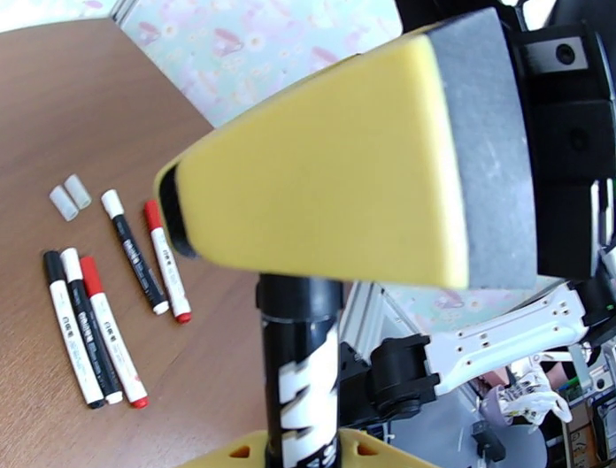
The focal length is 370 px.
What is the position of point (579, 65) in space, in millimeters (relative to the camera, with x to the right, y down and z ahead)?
(67, -44, 65)

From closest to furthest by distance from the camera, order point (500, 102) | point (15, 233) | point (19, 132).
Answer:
point (500, 102), point (15, 233), point (19, 132)

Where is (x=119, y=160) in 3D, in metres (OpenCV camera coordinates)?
(-0.231, -0.093, 0.408)

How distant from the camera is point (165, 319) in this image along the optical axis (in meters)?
0.348

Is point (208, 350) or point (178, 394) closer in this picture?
point (178, 394)

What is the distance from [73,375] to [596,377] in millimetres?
894

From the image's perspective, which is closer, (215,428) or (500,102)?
(500,102)

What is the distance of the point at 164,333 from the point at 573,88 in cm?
36.4

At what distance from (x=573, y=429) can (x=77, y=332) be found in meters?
3.219

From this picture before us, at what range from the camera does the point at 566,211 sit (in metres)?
0.073

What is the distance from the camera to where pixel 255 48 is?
598mm

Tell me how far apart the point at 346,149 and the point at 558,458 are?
325.5 cm

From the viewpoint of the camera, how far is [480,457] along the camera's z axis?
2.137ft

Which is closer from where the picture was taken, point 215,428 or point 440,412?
point 215,428

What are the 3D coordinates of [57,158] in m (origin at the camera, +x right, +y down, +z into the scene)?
(-0.279, -0.090, 0.338)

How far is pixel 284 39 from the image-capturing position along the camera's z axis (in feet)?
1.901

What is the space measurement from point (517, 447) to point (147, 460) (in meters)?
1.381

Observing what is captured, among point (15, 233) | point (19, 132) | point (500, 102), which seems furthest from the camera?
point (19, 132)

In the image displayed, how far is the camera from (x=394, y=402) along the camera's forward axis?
1.167ft

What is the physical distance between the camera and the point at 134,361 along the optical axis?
29.5 centimetres

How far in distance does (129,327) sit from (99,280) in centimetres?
5.3

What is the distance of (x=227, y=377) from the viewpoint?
361 millimetres

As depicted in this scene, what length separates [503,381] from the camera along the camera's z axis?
84.5 cm
